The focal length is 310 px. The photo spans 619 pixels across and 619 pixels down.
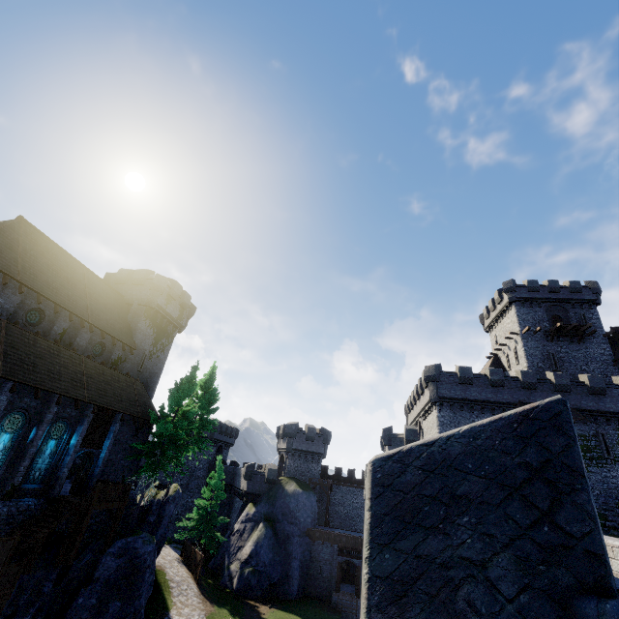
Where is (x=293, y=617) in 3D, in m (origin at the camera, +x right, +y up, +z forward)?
(-1.41, -27.20, 27.33)

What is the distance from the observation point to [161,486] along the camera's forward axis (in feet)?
165

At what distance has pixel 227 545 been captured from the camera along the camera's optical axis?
1393 inches

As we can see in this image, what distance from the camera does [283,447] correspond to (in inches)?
1740

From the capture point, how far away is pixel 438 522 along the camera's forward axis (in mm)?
1760

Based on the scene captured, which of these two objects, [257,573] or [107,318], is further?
[257,573]

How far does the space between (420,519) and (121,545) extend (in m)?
27.3

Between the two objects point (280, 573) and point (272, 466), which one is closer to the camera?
point (280, 573)

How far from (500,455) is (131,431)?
102 feet

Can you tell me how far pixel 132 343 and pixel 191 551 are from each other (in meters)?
22.9

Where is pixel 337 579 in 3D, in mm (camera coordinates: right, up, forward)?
(2897, -28414, 32531)

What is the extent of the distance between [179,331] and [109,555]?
21.9 metres

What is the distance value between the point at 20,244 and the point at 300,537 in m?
38.2

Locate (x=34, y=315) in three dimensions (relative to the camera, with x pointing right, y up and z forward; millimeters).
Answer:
(-19129, -437, 21516)

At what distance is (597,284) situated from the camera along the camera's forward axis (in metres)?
41.1

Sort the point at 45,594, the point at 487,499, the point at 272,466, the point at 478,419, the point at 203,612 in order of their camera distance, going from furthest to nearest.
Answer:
1. the point at 272,466
2. the point at 478,419
3. the point at 203,612
4. the point at 45,594
5. the point at 487,499

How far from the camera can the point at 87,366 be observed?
76.8 feet

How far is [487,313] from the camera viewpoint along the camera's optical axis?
163 feet

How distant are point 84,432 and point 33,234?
50.2 feet

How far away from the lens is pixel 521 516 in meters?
1.72

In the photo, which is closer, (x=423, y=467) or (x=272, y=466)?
(x=423, y=467)

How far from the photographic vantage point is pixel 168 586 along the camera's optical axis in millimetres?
27328

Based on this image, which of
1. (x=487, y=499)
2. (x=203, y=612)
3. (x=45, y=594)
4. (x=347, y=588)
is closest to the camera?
(x=487, y=499)
